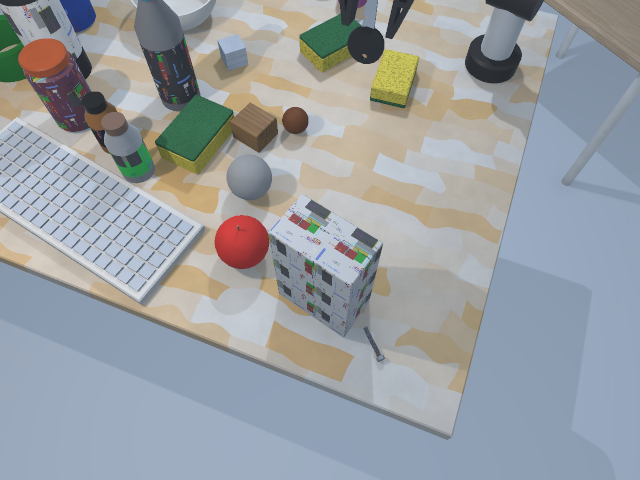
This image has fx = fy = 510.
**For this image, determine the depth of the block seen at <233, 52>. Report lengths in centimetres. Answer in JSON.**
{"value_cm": 81.5}

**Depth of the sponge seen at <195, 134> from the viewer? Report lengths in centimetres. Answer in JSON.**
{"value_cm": 73.2}

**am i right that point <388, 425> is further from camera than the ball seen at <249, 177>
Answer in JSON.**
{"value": true}

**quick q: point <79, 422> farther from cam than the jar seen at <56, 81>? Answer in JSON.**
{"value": true}

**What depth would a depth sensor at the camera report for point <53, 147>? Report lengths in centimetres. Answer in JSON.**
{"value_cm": 74.6}

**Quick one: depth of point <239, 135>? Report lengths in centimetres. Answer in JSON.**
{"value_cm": 75.8}

